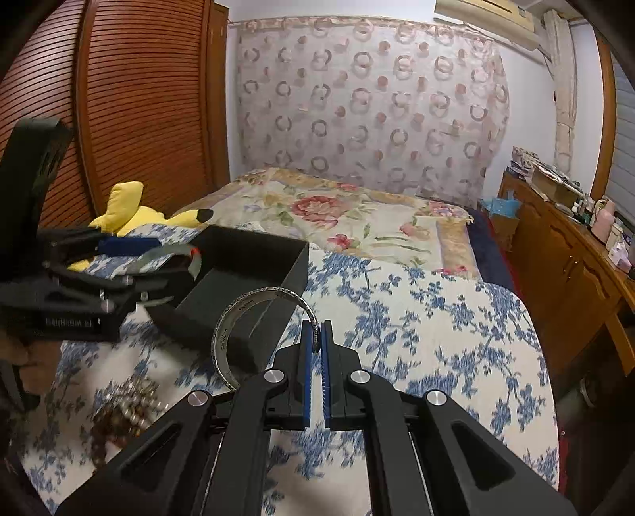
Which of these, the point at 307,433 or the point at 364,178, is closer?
the point at 307,433

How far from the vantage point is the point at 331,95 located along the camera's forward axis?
1603 mm

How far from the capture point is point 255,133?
1941 mm

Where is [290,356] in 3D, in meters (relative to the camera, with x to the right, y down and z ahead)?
(-0.010, 0.034, 0.089)

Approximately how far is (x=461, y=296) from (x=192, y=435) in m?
0.308

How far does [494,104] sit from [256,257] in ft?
7.033

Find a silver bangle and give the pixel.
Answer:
(222, 341)

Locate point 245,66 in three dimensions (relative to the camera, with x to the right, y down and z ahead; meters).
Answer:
(-0.626, -1.778, 1.551)

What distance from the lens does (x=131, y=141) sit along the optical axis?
2.194ft

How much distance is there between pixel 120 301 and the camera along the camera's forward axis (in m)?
0.095

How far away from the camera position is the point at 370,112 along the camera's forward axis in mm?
1613

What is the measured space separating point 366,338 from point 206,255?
20.6 centimetres

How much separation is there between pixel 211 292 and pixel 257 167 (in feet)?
7.094

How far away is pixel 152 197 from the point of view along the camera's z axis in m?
0.874

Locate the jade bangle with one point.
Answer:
(167,252)

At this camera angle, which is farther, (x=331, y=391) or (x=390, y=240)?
(x=390, y=240)

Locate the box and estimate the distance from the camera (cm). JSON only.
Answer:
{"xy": [246, 254], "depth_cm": 27.2}

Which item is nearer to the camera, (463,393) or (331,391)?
(331,391)

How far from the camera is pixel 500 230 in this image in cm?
133.9

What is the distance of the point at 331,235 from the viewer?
907 millimetres
